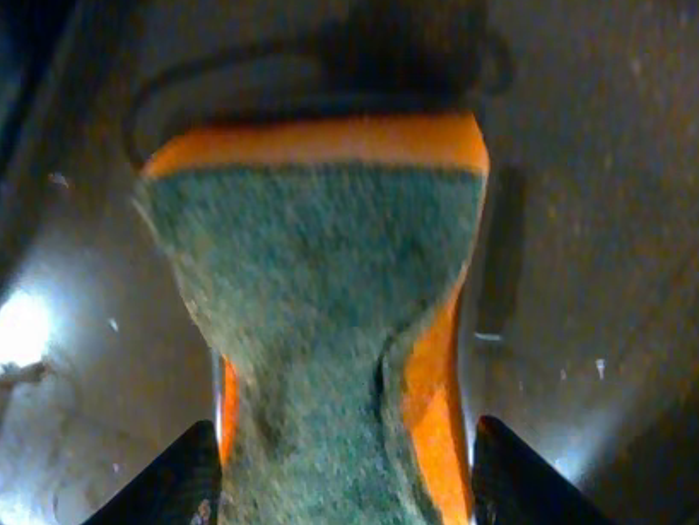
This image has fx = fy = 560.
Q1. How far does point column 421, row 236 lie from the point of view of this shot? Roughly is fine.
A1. 3in.

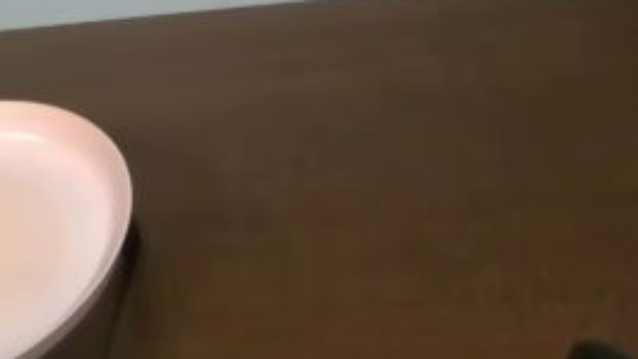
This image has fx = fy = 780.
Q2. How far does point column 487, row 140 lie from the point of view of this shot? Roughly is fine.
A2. 18in.

